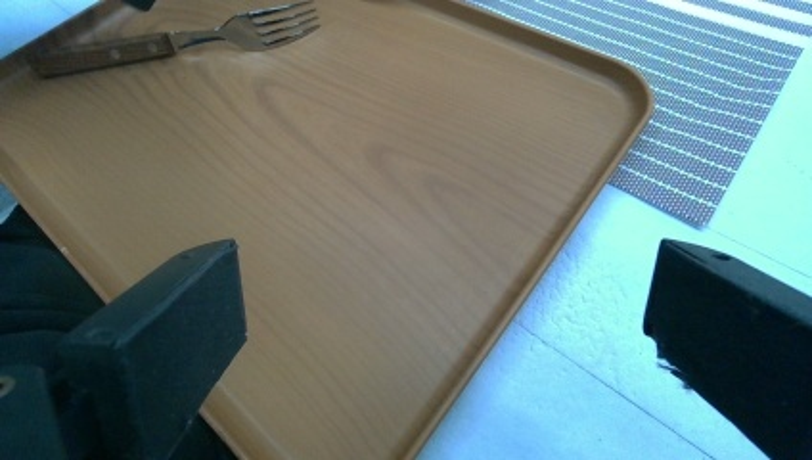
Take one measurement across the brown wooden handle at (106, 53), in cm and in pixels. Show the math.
Actual size ≈ 10.0 cm
Edges: (32, 66), (170, 43)
Apparent size = √((170 − 32)² + (66 − 43)²) = 140 px
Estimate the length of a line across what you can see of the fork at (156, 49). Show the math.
Actual size ≈ 20.0 cm
Edges: (39, 73), (317, 18)
Apparent size = √((317 − 39)² + (73 − 18)²) = 283 px
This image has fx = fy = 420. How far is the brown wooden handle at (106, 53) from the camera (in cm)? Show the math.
Depth = focal length × actual size / apparent size = 420 × 10.0 / 140 = 30.0 cm
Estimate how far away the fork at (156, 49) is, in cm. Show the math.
Depth = focal length × actual size / apparent size = 420 × 20.0 / 283 = 29.7 cm
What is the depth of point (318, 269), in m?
0.196
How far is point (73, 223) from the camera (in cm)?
22.5
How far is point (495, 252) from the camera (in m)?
0.192
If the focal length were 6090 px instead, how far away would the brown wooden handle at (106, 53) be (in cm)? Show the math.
Depth = focal length × actual size / apparent size = 6090 × 10.0 / 140 = 435.0 cm
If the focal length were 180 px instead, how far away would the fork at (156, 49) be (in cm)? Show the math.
Depth = focal length × actual size / apparent size = 180 × 20.0 / 283 = 12.7 cm
